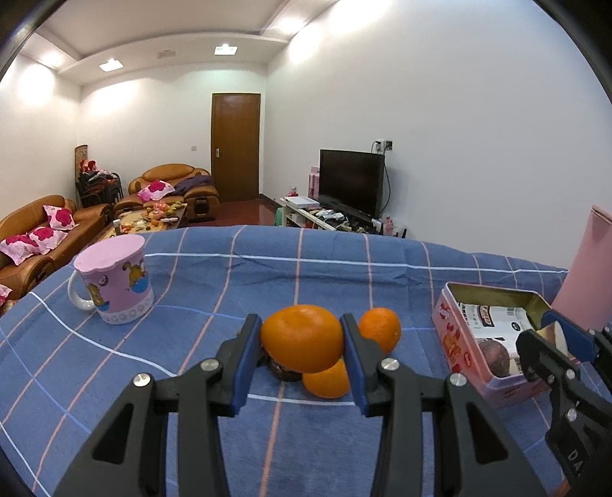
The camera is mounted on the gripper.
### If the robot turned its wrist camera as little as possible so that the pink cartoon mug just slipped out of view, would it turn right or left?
right

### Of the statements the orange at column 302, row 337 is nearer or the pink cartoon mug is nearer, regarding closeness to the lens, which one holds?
the orange is nearer

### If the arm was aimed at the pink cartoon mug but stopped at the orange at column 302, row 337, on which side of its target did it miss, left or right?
right

